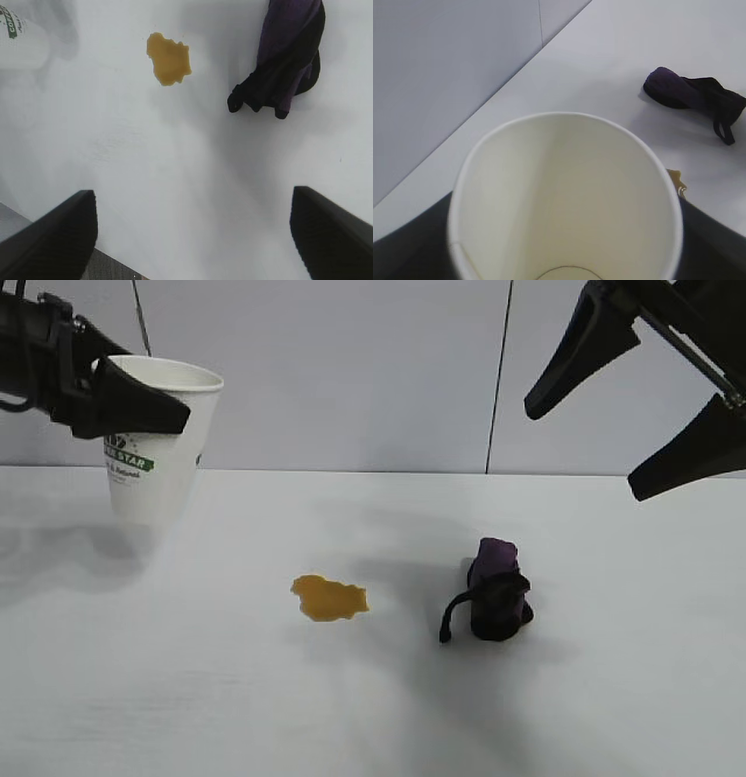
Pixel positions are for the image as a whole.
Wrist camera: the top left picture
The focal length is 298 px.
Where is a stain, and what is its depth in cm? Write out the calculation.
Location: (169, 58)
Opposite edges: (166, 38), (171, 85)
Span in the image = √((171 − 166)² + (85 − 38)²) = 47 px
Actual span ≈ 5.4 cm
Distance = focal length × actual span / span in the image = 298 × 5.4 / 47 = 34.2 cm
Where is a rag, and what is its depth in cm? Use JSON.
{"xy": [291, 53], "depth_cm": 24.3}
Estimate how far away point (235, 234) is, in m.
0.326
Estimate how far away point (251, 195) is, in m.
0.310
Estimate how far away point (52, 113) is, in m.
0.502
